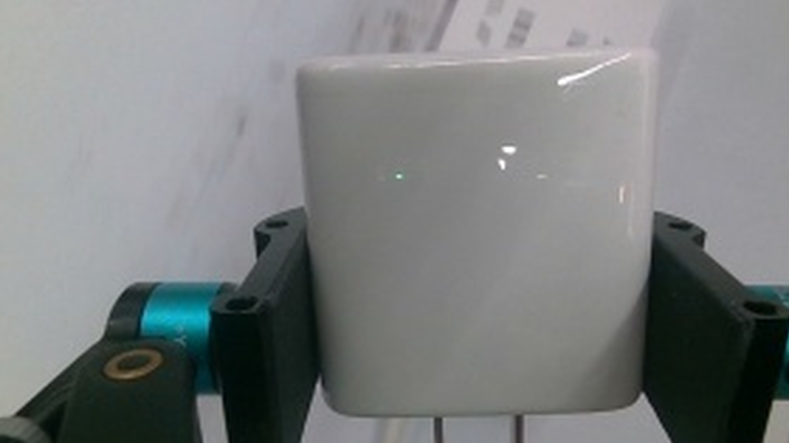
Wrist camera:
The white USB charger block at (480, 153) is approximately 5.0 cm in width.
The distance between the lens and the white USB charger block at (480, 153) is 8.6 cm.
